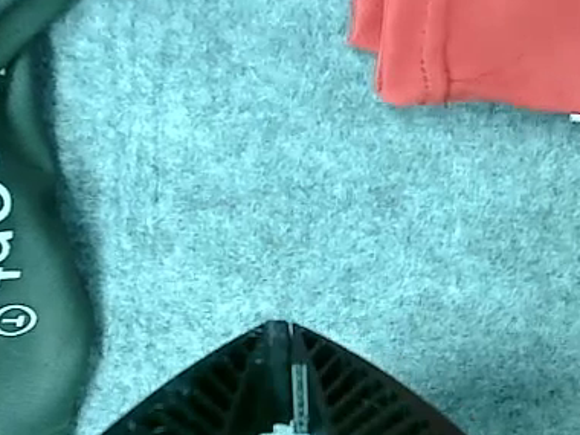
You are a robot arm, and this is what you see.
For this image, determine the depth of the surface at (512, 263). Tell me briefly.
I'd say 216 mm.
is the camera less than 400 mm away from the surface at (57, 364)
Yes.
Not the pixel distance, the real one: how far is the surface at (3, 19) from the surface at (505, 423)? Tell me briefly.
That's roughly 200 mm.
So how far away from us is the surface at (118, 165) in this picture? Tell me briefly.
Close to 208 mm.
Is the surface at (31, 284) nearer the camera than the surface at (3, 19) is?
No.
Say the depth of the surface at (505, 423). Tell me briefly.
About 239 mm.
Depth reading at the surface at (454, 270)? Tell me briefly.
The depth is 218 mm.
